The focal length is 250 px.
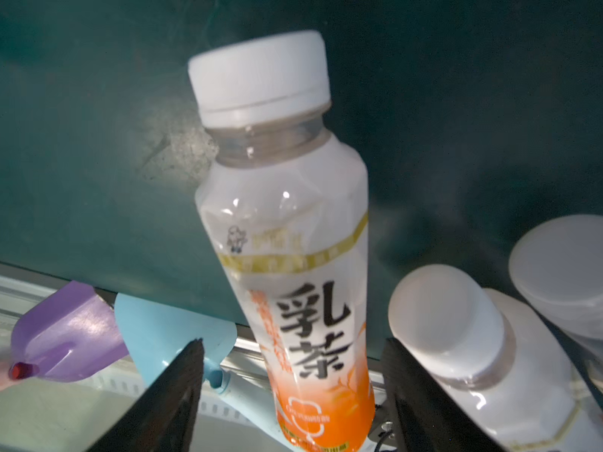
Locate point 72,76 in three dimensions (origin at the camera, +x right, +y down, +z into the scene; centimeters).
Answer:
(-9.7, -5.9, 9.8)

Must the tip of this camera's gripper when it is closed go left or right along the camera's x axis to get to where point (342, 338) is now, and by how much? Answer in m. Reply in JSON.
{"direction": "right", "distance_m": 0.022}

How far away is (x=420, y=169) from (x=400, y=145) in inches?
0.55

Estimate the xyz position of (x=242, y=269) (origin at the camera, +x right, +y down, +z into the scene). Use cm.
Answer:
(-1.9, 1.2, 8.1)

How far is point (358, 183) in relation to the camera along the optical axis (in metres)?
0.07

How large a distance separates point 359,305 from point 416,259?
58 millimetres

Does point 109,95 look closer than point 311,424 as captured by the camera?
Yes

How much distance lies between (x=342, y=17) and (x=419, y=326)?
116mm

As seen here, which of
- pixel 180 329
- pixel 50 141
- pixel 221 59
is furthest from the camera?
pixel 180 329

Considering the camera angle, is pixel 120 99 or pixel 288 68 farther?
pixel 120 99

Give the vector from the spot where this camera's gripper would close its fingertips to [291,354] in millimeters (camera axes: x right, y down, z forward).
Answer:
(2, 3, 5)

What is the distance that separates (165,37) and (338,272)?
0.335 feet

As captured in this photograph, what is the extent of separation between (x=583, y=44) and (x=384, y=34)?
0.214 feet

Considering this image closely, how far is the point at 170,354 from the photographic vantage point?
174mm

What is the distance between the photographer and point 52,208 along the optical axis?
137 mm

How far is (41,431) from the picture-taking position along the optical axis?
1.081ft

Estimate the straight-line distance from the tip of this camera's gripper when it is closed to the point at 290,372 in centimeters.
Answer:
1.9

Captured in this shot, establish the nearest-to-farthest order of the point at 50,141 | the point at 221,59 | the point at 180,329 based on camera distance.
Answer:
the point at 221,59 → the point at 50,141 → the point at 180,329

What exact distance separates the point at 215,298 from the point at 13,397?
1.044 ft

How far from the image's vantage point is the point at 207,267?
15.4 centimetres

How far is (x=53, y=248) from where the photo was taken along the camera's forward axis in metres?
0.15

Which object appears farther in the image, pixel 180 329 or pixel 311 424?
pixel 180 329

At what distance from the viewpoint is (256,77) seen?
0.199ft

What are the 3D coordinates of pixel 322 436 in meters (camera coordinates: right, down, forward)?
(0.010, 0.096, 0.132)

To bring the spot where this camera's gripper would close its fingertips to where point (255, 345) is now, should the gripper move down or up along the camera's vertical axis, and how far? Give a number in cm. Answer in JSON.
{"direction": "down", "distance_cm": 3.9}

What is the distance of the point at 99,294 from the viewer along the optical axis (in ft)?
0.57

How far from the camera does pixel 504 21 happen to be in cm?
8.3
